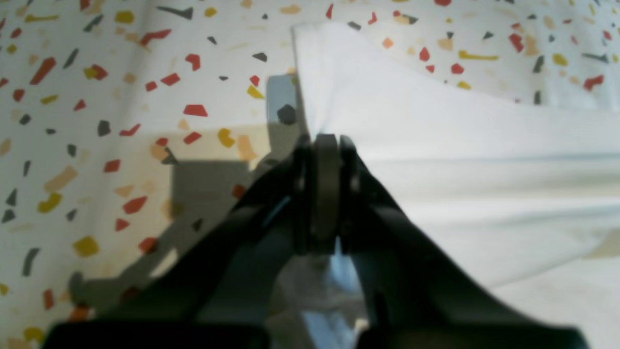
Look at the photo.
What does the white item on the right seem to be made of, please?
Fabric

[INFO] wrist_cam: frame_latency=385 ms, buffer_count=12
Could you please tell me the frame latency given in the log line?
The frame latency given is 385 ms.

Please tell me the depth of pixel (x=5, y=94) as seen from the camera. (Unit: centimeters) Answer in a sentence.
From the lens, pixel (x=5, y=94) is about 17.9 centimetres away.

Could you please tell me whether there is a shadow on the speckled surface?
Yes, there is.

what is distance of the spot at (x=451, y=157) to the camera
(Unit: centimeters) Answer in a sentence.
Measured from the camera, the spot at (x=451, y=157) is 15.9 centimetres away.

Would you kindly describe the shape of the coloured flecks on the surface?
The flecks are small, irregular and angular, like scattered chips.

